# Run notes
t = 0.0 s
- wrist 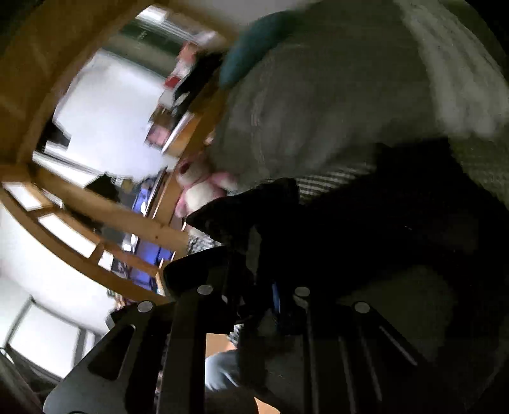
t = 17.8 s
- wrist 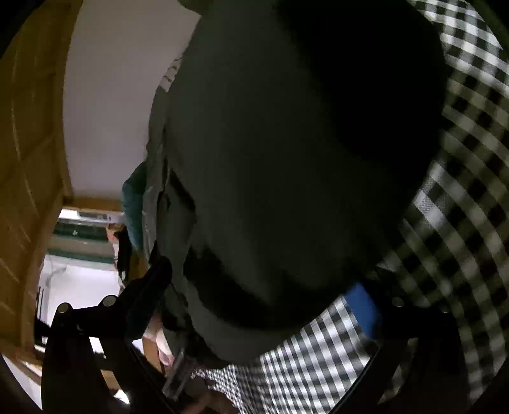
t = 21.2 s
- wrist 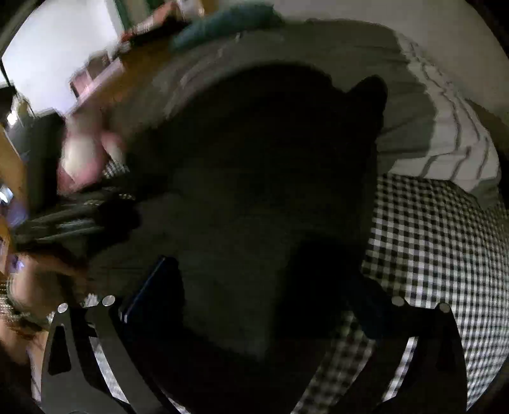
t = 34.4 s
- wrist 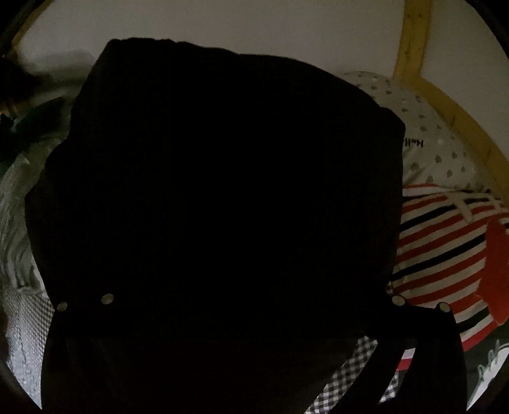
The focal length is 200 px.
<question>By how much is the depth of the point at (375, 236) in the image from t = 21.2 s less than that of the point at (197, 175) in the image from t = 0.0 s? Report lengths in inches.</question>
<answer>19.9 inches.</answer>
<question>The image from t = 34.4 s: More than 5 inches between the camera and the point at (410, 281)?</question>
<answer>Yes.</answer>
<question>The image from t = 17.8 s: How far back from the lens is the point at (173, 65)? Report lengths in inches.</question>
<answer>28.7 inches.</answer>
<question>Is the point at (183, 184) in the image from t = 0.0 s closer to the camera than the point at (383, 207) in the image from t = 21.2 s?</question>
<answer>No.</answer>
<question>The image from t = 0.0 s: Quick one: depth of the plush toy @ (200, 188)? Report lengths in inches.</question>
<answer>28.0 inches.</answer>
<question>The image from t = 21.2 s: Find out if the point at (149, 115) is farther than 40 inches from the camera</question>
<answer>No.</answer>
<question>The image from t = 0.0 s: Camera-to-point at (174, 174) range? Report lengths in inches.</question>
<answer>30.8 inches.</answer>
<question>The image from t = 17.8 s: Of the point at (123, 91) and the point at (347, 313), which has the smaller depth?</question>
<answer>The point at (347, 313).</answer>
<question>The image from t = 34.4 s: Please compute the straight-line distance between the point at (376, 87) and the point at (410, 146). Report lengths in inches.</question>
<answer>9.8 inches.</answer>
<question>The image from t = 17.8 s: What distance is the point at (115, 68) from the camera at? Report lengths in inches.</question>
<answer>23.5 inches.</answer>
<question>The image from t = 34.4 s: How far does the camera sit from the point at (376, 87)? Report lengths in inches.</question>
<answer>15.1 inches.</answer>
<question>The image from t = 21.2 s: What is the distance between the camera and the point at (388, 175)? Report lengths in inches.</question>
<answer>11.1 inches.</answer>
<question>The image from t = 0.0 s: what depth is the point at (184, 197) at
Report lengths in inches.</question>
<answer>30.8 inches.</answer>
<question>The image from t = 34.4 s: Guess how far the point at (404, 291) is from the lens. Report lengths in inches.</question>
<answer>8.4 inches.</answer>
